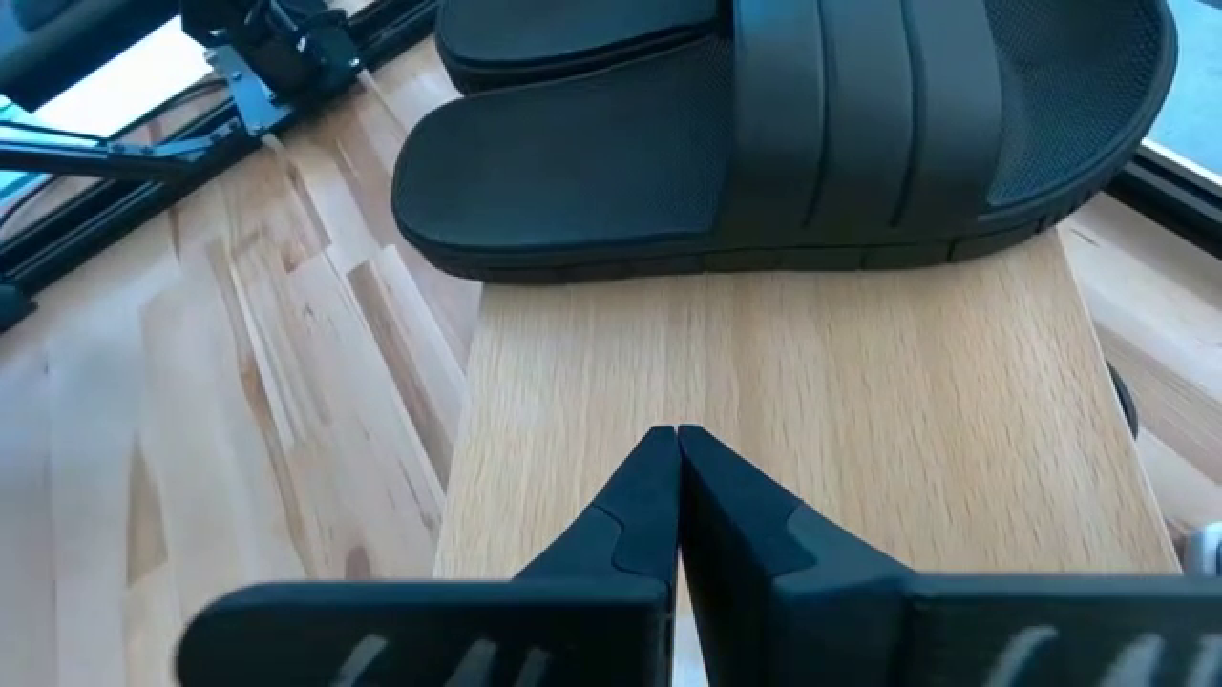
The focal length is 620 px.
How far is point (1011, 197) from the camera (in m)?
0.177
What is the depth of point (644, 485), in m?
0.080
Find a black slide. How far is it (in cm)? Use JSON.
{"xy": [881, 134], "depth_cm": 16.9}
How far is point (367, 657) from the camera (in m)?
0.036
